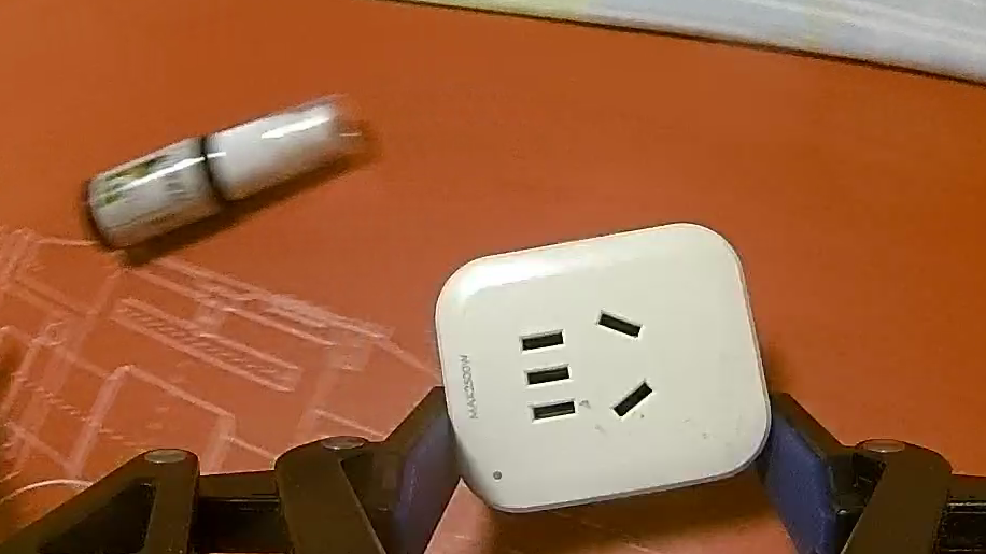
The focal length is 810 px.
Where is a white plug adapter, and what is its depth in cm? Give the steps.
Position in the image: (604, 366)
Edge pixels: (447, 397), (759, 340)
Size in the image = sqrt((759 - 447)**2 + (397 - 340)**2) = 317 px
Physical size ~ 4.9 cm
Distance = focal length * physical size / size in the image = 810 * 4.9 / 317 = 12.5 cm
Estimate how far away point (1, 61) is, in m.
0.29
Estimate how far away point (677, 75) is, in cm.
23.4
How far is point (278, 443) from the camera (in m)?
0.18
